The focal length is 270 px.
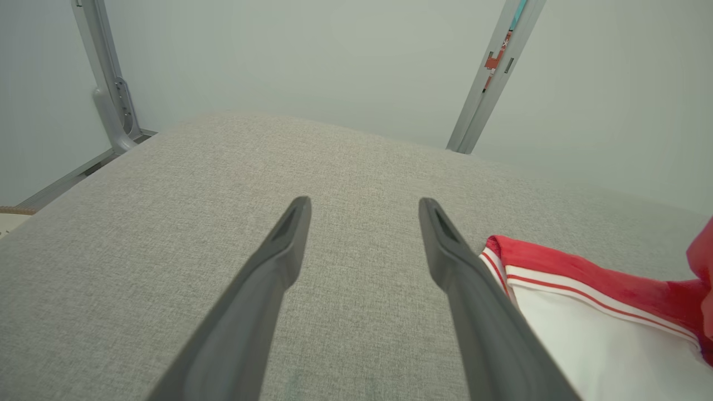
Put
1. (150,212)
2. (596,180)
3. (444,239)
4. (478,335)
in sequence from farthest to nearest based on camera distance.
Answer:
(596,180)
(150,212)
(444,239)
(478,335)

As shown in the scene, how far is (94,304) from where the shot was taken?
176mm

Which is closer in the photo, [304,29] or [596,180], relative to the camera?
[304,29]

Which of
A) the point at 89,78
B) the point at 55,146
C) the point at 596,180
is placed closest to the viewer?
the point at 55,146

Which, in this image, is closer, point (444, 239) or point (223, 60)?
point (444, 239)

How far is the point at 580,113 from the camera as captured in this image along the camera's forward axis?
0.673 meters

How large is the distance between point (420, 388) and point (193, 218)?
22.9 cm

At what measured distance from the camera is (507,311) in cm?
6.2

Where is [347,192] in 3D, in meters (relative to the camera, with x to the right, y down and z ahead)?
(-0.009, 0.002, 0.305)

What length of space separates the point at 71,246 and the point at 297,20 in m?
0.635

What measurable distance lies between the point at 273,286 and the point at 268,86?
0.773 metres

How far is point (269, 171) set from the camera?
1.040 feet

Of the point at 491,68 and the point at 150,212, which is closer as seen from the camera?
the point at 150,212

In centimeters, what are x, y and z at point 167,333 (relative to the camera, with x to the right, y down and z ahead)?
(-12.4, 9.4, 17.1)

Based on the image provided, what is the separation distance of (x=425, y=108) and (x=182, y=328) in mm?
698

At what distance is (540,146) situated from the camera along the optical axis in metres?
0.735

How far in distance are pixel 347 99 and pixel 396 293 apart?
617 millimetres

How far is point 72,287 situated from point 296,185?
7.72 inches

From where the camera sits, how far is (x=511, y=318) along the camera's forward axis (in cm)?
6.0

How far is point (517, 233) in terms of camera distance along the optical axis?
29.7 centimetres

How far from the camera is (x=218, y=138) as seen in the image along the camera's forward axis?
0.365 m

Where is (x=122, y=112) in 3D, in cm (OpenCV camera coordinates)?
(-72.6, -24.2, 81.2)

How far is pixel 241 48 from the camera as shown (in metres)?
0.696
